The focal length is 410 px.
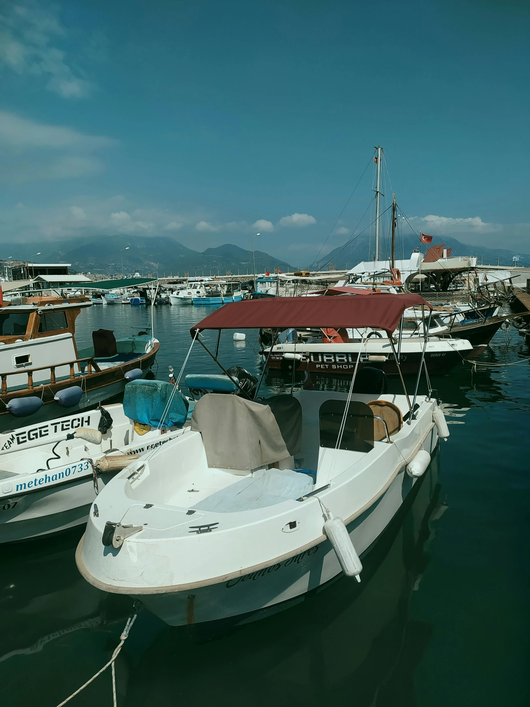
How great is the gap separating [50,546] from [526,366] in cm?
1799

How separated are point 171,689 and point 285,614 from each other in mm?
1247

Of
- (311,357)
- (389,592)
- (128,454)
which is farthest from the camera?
(311,357)

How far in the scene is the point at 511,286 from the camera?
28109 millimetres

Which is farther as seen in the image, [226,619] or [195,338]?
[195,338]

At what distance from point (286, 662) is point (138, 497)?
213 cm

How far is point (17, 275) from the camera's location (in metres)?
40.2

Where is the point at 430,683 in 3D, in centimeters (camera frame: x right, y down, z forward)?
(148, 294, 366)

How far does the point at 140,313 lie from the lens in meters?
58.4

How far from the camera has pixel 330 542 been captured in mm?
3797

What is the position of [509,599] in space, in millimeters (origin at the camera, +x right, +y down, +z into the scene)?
(2723, 2745, 4566)

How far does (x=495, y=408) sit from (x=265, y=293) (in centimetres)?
4357

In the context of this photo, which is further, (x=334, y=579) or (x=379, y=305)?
(x=379, y=305)

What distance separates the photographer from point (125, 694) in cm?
361

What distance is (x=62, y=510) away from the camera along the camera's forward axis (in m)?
5.91

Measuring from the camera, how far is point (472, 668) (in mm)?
3777

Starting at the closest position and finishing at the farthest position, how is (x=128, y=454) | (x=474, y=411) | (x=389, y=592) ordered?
(x=389, y=592) → (x=128, y=454) → (x=474, y=411)

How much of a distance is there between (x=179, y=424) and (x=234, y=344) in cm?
1928

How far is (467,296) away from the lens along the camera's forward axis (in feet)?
92.9

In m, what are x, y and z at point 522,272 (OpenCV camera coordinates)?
(20.01, -6.30, 31.81)

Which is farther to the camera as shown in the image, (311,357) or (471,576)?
(311,357)

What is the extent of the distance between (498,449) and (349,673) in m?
6.60

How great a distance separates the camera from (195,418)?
5.57m
